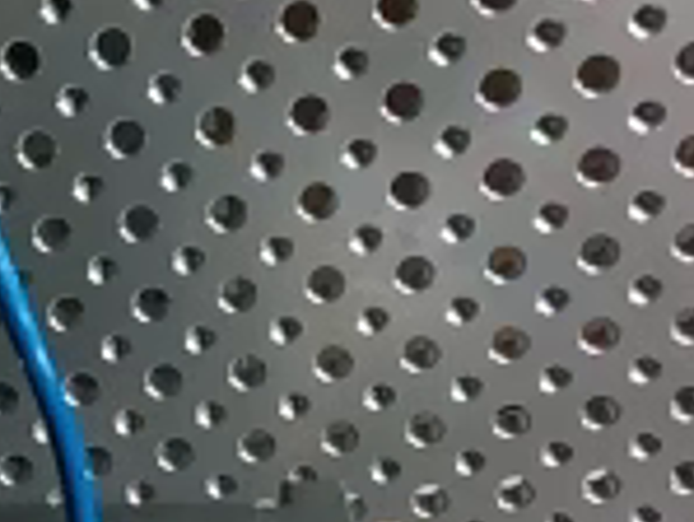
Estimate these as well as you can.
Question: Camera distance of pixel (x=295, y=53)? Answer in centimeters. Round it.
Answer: 30 cm

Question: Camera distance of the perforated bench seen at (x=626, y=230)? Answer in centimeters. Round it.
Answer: 32 cm

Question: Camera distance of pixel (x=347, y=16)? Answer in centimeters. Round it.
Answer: 30 cm

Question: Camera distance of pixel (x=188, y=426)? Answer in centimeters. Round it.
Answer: 33 cm

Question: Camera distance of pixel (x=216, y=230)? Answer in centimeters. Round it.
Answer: 31 cm

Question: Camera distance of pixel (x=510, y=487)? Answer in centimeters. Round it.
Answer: 35 cm

